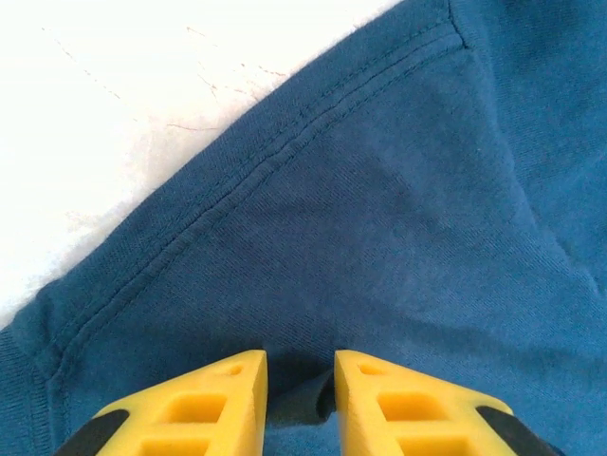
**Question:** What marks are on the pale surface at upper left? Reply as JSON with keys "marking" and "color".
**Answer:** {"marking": "thin, irregular scratch-like lines", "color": "reddish-brown"}

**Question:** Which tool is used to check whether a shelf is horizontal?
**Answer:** A spirit level

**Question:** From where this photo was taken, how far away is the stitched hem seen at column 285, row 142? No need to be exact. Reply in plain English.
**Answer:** Around 92 mm.

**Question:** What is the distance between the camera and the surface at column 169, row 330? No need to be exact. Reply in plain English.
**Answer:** Close to 89 mm.

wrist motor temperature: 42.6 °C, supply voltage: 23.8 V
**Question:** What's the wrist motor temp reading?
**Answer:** 42.6 °C

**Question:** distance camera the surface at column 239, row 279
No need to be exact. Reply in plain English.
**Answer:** 91 mm from the camera.

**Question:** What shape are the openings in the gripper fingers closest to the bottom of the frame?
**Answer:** They look roughly four-sided, with slanted edges.

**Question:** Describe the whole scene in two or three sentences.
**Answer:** A blue piece of fabric, likely a garment, lies on a white surface that has some thin reddish-brown marks. Two yellow gripper fingers reach in from the bottom edge of the view. The fabric has stitched seams and some soft folds.

